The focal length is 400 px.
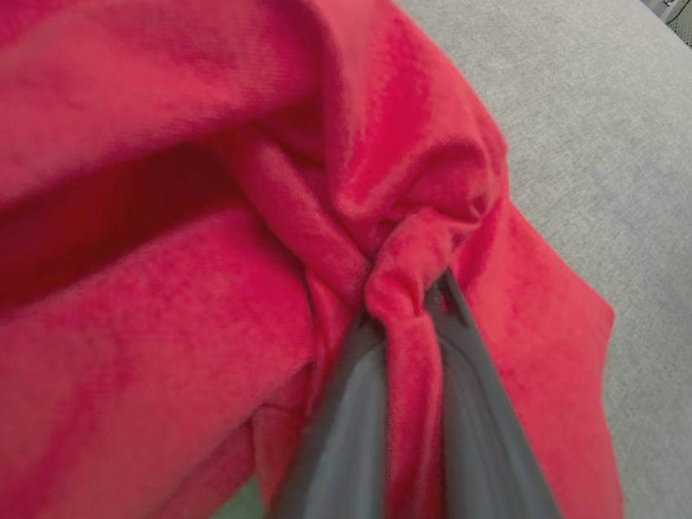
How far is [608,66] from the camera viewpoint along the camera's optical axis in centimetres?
24.1

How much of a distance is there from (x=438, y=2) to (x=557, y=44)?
0.089 metres

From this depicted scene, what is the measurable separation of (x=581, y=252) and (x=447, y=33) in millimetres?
123

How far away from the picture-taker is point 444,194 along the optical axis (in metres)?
0.088

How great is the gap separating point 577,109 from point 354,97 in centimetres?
17.9

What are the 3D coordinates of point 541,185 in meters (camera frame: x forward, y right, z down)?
(0.162, 0.085, -0.032)

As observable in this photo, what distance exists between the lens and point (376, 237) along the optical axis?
0.303 ft

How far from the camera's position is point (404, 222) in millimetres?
90

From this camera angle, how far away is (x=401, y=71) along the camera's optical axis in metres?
0.087

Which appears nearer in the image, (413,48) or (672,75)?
(413,48)

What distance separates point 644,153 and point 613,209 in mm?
71

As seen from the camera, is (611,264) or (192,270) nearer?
(192,270)

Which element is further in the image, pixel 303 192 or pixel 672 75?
pixel 672 75

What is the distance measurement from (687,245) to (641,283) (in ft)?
0.204

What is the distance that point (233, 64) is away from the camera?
0.078 metres

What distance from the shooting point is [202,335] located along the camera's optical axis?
0.286 ft

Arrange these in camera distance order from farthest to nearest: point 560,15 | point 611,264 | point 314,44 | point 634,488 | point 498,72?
point 560,15 > point 498,72 > point 611,264 > point 634,488 > point 314,44

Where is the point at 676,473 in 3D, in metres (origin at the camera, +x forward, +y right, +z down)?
(0.135, 0.125, 0.082)

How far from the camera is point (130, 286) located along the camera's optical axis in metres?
0.088

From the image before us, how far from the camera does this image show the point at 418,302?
0.265ft

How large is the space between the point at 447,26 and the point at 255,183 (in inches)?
6.02

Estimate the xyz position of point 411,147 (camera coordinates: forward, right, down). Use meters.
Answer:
(0.084, 0.014, -0.024)

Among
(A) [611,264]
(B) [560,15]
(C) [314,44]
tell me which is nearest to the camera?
(C) [314,44]
